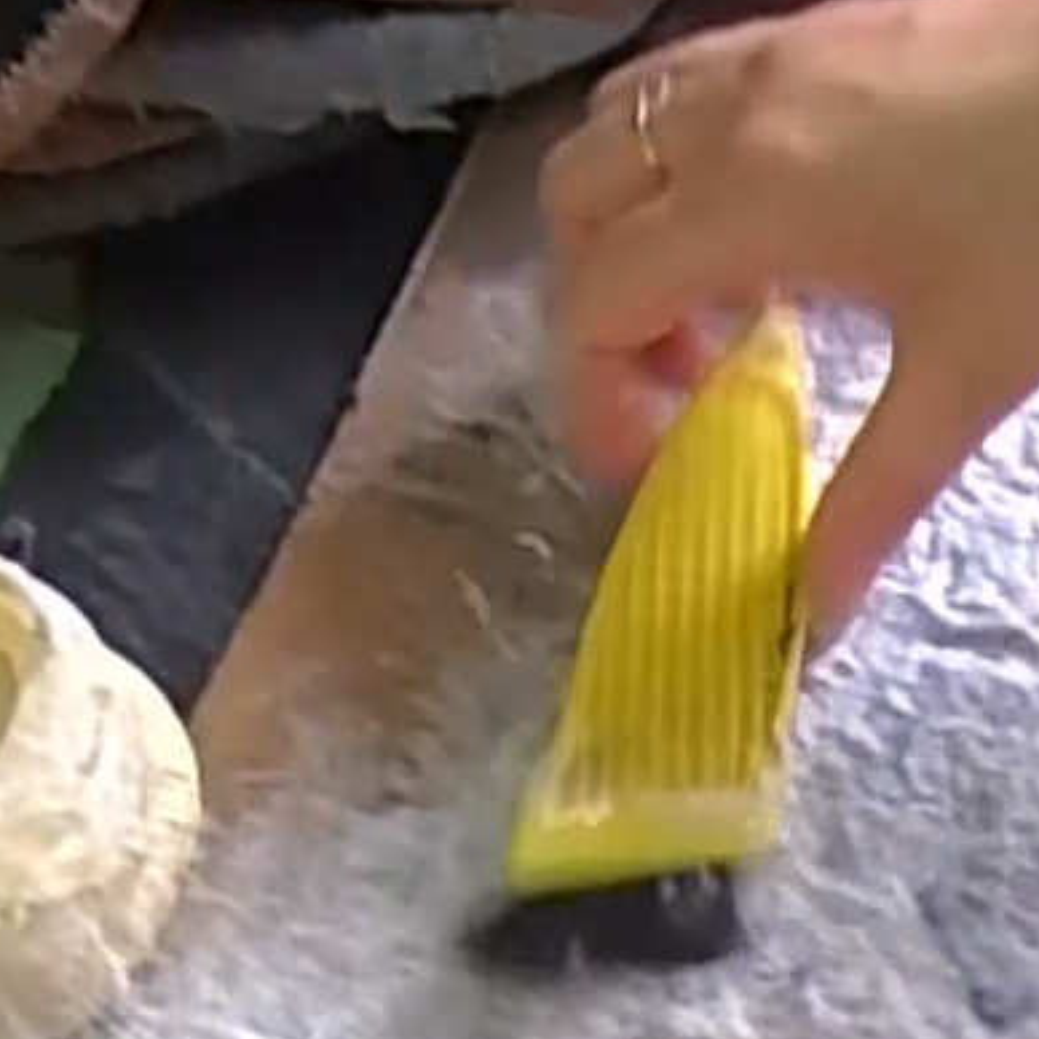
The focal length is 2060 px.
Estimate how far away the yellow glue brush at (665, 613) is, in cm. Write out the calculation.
Opposite edges: (784, 314), (545, 975)
Real span parallel to the image plane: about 12.5 cm
Span in the image = sqrt((784 - 545)^2 + (975 - 314)^2) = 703 px
Distance from the camera = focal length * real span / span in the image = 2060 * 12.5 / 703 = 36.6 cm
